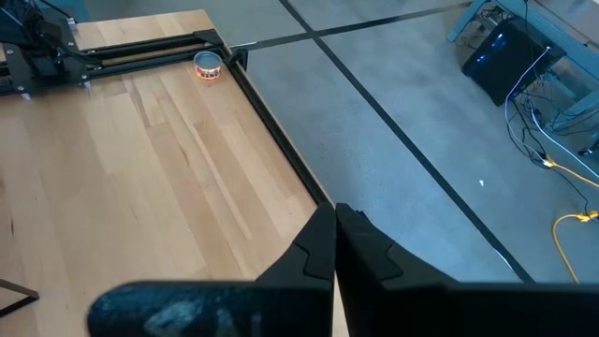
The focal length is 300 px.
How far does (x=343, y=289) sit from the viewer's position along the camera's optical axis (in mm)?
87

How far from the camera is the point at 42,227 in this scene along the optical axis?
0.488 metres

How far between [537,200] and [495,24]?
1.585 metres

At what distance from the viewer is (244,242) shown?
55.4 centimetres

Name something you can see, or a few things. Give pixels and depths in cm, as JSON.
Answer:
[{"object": "small can", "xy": [208, 66], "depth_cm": 72.5}]

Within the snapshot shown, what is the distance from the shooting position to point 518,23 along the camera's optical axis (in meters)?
2.274

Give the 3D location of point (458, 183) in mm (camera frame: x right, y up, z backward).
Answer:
(1010, -112, -1933)

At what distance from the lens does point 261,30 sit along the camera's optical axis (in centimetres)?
228.8

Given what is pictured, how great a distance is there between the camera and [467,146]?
2.141 m

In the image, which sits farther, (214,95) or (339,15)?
(339,15)

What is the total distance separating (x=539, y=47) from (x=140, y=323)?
2.861 meters

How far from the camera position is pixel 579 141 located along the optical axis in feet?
8.226

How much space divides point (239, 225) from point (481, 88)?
2722 mm

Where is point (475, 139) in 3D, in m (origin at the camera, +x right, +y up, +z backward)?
(1.282, 0.187, -2.201)

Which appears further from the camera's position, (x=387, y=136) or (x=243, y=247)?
(x=387, y=136)

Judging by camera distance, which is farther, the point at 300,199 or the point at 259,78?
the point at 259,78

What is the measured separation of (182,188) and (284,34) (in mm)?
2042

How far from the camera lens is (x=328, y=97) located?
6.766 ft
